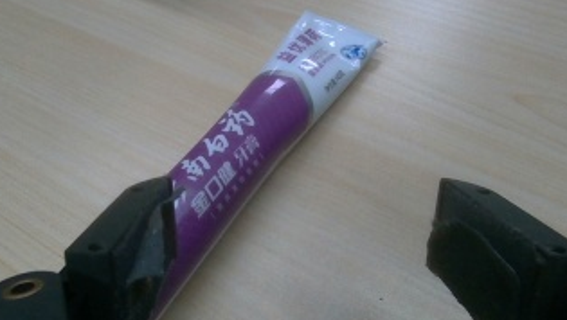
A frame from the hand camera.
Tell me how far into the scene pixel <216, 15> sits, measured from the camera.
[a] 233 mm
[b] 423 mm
[a] 233 mm
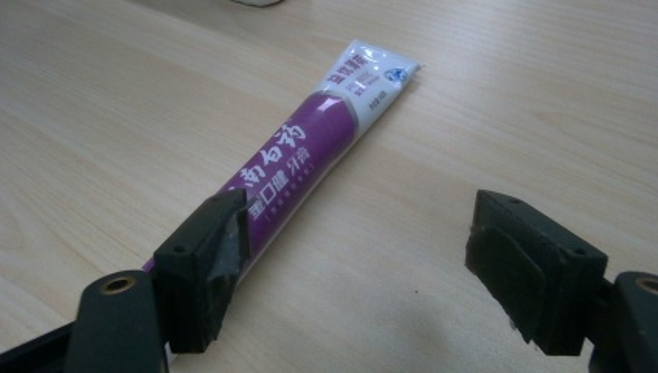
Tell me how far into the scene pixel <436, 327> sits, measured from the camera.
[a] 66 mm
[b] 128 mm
[b] 128 mm
